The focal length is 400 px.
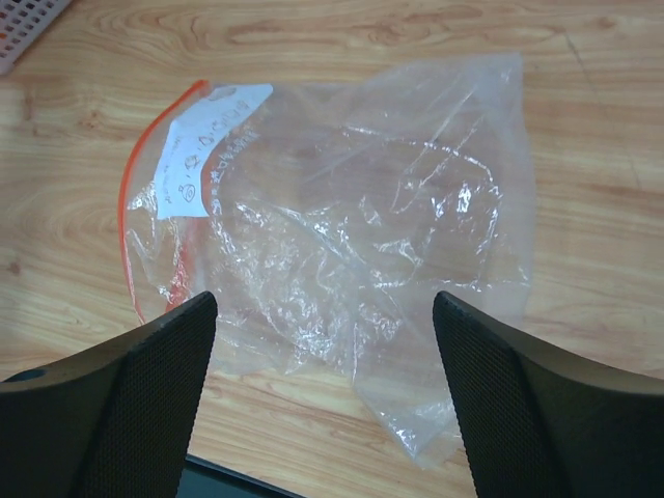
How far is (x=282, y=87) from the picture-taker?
33.0cm

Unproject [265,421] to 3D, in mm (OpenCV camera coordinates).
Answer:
(-49, 138, 316)

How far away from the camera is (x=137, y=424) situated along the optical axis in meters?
0.088

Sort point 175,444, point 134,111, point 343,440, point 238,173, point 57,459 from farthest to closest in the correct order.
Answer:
point 134,111, point 238,173, point 343,440, point 175,444, point 57,459

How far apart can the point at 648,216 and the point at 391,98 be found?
0.188 metres

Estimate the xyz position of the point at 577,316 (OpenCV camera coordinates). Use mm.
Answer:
(162, 45, 258)

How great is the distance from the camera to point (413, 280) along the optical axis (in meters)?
0.290

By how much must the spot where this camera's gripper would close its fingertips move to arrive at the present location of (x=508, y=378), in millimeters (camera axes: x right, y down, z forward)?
(41, 8, -62)

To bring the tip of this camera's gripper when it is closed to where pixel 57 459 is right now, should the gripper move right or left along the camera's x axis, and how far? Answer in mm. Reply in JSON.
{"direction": "left", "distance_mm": 42}

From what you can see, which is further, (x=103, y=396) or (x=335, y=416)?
(x=335, y=416)

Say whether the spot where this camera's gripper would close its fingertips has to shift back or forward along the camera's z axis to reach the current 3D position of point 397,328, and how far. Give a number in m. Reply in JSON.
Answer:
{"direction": "forward", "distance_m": 0.142}

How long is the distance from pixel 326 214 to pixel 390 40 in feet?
0.465

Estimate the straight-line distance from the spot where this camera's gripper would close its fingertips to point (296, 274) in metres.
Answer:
0.169

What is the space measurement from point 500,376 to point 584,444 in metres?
0.030

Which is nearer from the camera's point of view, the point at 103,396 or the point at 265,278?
the point at 103,396

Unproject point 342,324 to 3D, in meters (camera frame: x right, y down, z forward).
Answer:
(0.012, 0.058, 0.303)

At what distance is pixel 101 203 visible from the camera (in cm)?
37.8

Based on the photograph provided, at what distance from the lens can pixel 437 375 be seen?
28.1cm

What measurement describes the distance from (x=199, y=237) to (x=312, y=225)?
102 mm

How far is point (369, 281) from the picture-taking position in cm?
29.9

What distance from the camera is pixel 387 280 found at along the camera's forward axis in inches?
11.62

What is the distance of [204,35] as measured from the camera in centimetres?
35.6

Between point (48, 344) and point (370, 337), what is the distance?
1.044 ft

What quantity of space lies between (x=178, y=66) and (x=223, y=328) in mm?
238

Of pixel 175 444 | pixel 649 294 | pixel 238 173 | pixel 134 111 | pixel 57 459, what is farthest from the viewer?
pixel 134 111

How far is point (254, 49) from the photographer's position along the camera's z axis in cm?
34.1

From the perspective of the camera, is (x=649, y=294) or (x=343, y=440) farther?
(x=343, y=440)
